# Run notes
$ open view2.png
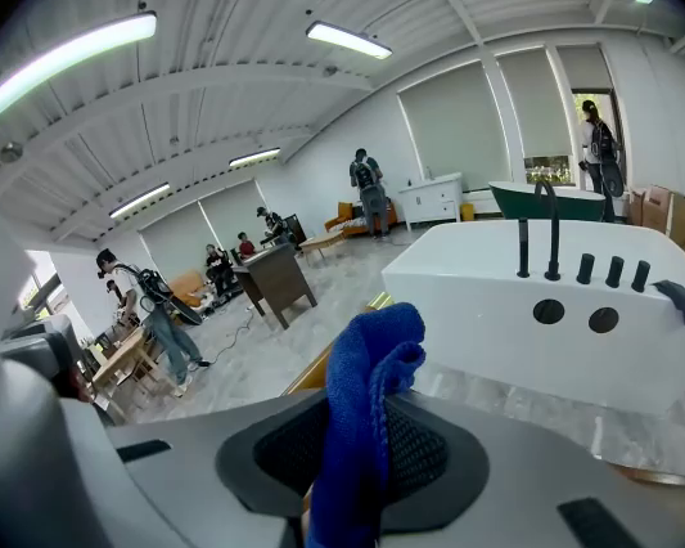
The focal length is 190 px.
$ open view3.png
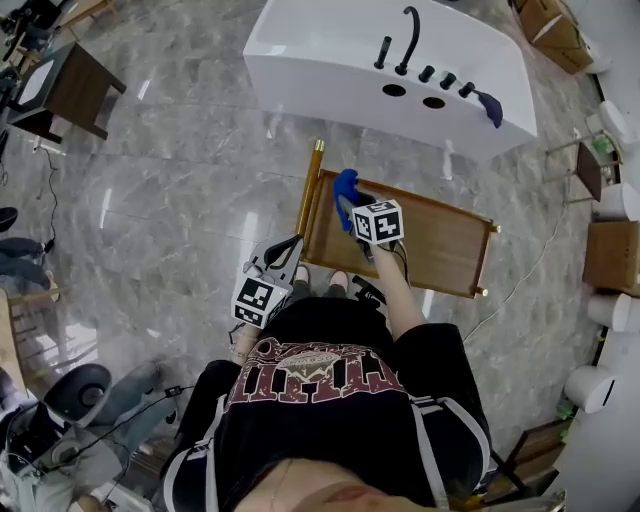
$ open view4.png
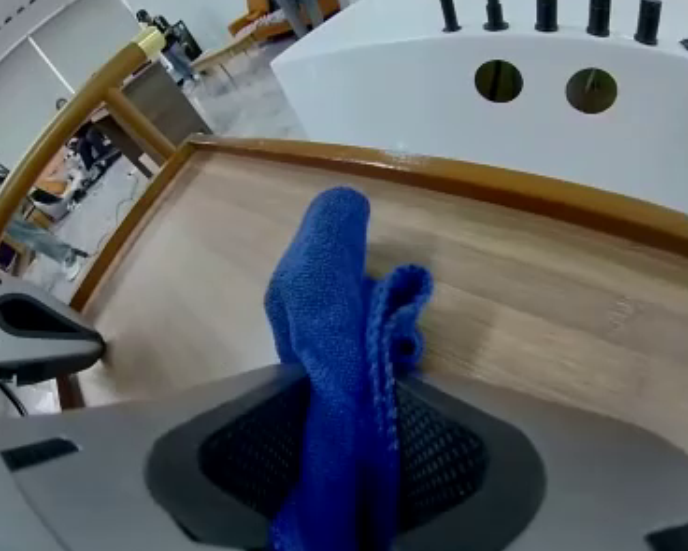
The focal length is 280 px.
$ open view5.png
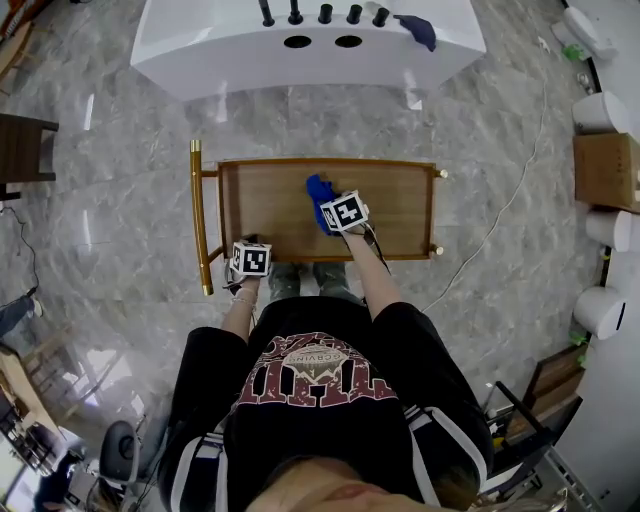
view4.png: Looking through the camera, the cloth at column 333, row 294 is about 0.10 meters away.
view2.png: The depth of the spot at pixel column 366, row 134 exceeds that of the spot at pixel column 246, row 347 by 1.54 meters.
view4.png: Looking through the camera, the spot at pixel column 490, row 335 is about 0.10 meters away.
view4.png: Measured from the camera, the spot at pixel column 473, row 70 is 0.48 meters away.
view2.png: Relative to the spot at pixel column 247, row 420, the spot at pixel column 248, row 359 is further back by 1.61 meters.
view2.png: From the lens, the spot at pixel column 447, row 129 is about 2.54 meters away.
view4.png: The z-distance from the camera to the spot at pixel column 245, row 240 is 0.18 meters.
